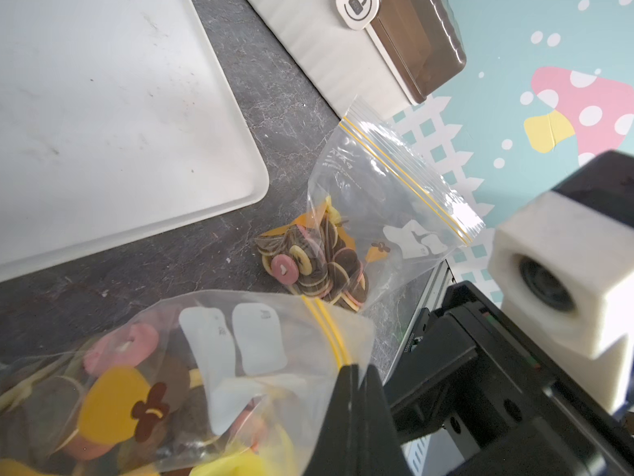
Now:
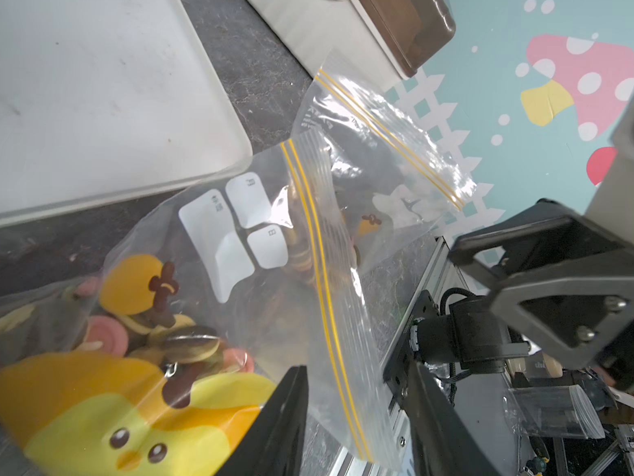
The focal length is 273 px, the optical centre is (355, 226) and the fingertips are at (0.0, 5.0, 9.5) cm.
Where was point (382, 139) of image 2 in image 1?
[398, 180]
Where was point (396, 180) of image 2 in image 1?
[409, 215]
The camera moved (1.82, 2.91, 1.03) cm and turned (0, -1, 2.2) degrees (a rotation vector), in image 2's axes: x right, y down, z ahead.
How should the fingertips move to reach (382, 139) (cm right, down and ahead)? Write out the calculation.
Same point in image 1: (398, 180)
Lens distortion: small, but non-square pixels can throw off triangulation
Depth ≈ 23.6 cm
Right of the camera ≈ 2.4 cm
Down from the camera ≈ -7.0 cm
From the fingertips = (right, down, depth) − fingertips = (2.4, -7.0, 23.6) − (0.0, 5.0, 9.5) = (2.4, -12.0, 14.1) cm
Is that point where the fingertips would close? no
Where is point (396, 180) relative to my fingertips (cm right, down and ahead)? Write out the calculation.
Same point in image 1: (409, 215)
Lens distortion: small, but non-square pixels can throw off triangulation
Depth ≈ 25.9 cm
Right of the camera ≈ 3.9 cm
Down from the camera ≈ -4.1 cm
From the fingertips = (right, down, depth) − fingertips = (3.9, -4.1, 25.9) − (0.0, 5.0, 9.5) = (3.9, -9.1, 16.4) cm
Is that point where the fingertips would close? no
